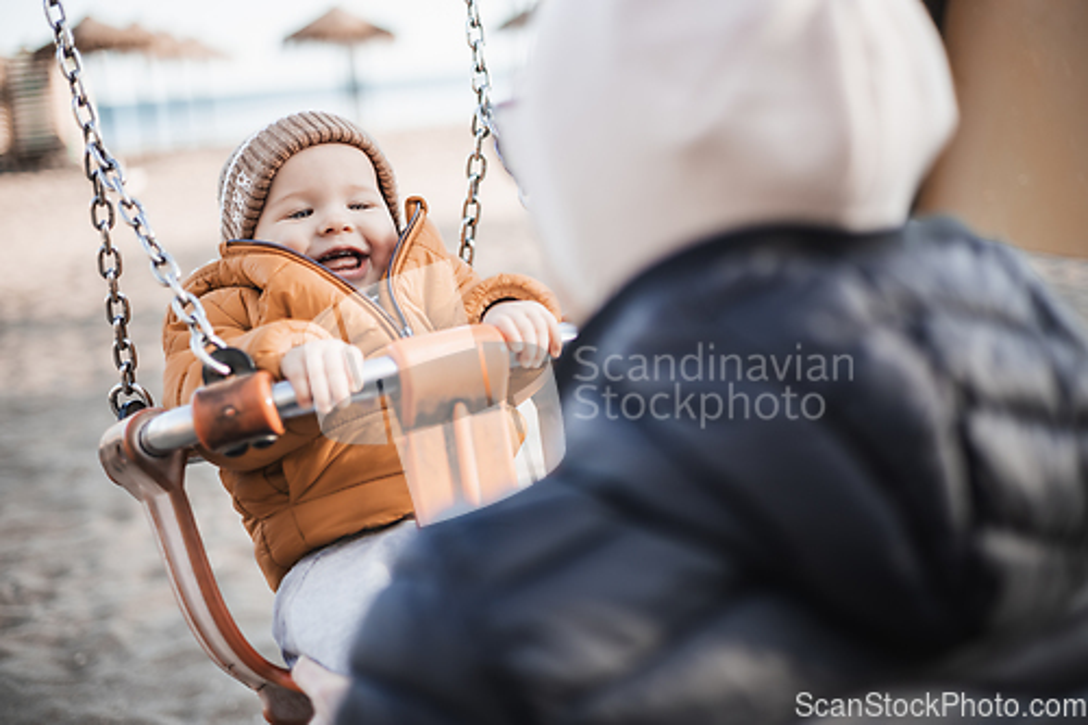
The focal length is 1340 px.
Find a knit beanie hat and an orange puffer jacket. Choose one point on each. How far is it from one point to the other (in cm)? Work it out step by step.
Knit beanie hat: at (277, 153), depth ≈ 138.2 cm
Orange puffer jacket: at (320, 308), depth ≈ 124.1 cm
Difference in the image plane ≈ 17.9 cm
Depth difference = 138.2 - 124.1 = 14.1 cm
Straight-line distance = √(difference in the image plane² + depth difference²) = √(17.9² + 14.1²) = 22.8 cm
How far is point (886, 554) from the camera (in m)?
0.688
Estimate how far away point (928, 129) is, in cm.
71.5
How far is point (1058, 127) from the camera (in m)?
1.954
